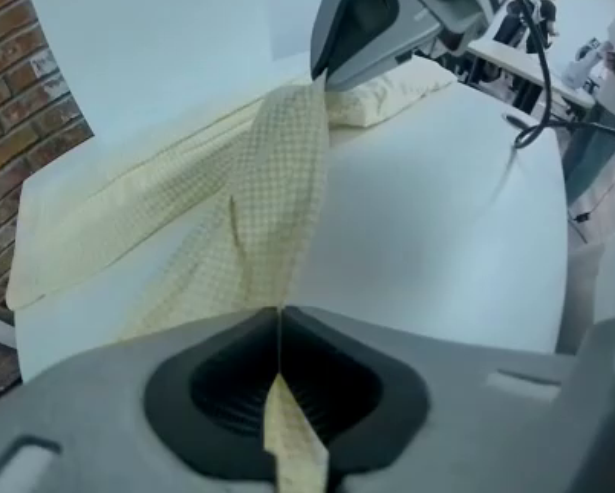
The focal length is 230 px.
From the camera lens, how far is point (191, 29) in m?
0.25

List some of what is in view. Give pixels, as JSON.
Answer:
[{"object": "pants", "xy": [234, 208]}]

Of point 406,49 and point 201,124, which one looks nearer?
point 406,49

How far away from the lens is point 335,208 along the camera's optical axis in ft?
0.68

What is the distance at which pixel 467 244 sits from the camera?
7.69 inches

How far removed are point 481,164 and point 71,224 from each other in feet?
1.61

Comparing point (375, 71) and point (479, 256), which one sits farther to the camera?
point (479, 256)

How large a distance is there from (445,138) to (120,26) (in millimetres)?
507

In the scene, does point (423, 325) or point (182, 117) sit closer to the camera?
point (423, 325)

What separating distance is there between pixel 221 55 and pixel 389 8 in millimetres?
370

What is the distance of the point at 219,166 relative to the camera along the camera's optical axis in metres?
0.22

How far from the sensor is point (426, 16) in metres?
0.10

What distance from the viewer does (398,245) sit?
0.19 meters

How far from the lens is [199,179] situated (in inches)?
8.37

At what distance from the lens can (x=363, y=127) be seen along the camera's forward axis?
0.894 ft

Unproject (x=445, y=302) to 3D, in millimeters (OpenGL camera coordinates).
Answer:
(106, -46, -170)

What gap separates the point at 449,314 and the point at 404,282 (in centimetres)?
4.2

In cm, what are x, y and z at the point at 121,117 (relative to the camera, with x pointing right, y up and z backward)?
(-31.3, 20.6, -26.9)
